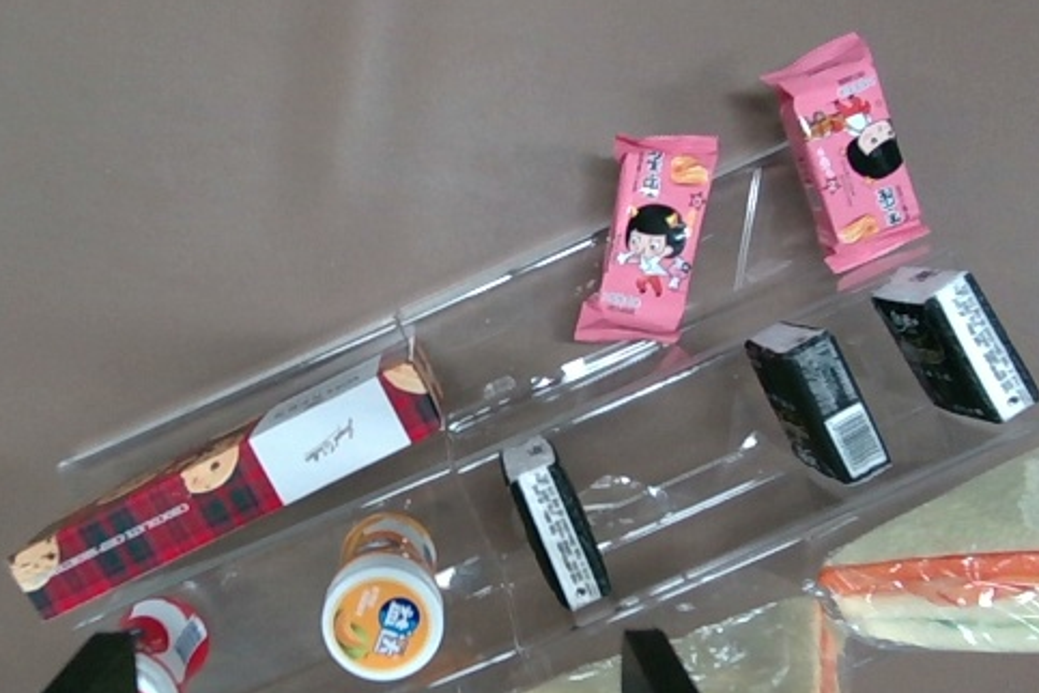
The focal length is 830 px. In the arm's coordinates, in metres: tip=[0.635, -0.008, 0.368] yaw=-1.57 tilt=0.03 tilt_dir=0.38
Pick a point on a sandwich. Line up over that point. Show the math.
Sandwich: at (1005, 562)
Going straight down, the gripper lands at: (428, 405)
Offset right in the picture ~ 0.232 m
Offset up in the picture ~ -0.051 m
Picture right, in the arm's axes = (cos(yaw), sin(yaw)) = (cos(-1.57), sin(-1.57)) = (0.001, -1.000)
Picture up, in the arm's axes = (-sin(yaw), cos(yaw)) = (1.000, 0.001)
Move = offset right * picture right + offset up * picture up = 0.232 * (0.001, -1.000) + (-0.051) * (1.000, 0.001) = (-0.051, -0.232) m
Goal = tip + move = (0.635, -0.008) + (-0.051, -0.232) = (0.584, -0.240) m
Distance to move = sqrt((-0.051)**2 + (-0.232)**2) = 0.238 m
Lined up before moving (within 0.02 m)? 0.238 >= 0.02, so no
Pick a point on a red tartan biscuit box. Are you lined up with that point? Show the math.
Red tartan biscuit box: at (375, 407)
Going straight down, the gripper lands at: (428, 405)
Offset right in the picture ~ -0.026 m
Offset up in the picture ~ 0.000 m
Picture right, in the arm's axes = (cos(yaw), sin(yaw)) = (cos(-1.57), sin(-1.57)) = (0.001, -1.000)
Picture up, in the arm's axes = (-sin(yaw), cos(yaw)) = (1.000, 0.001)
Move = offset right * picture right + offset up * picture up = -0.026 * (0.001, -1.000) + 0.000 * (1.000, 0.001) = (0.000, 0.026) m
Goal = tip + move = (0.635, -0.008) + (0.000, 0.026) = (0.635, 0.018) m
Distance to move = sqrt(0.000**2 + 0.026**2) = 0.026 m
Lined up (within 0.02 m)? 0.026 >= 0.02, so no
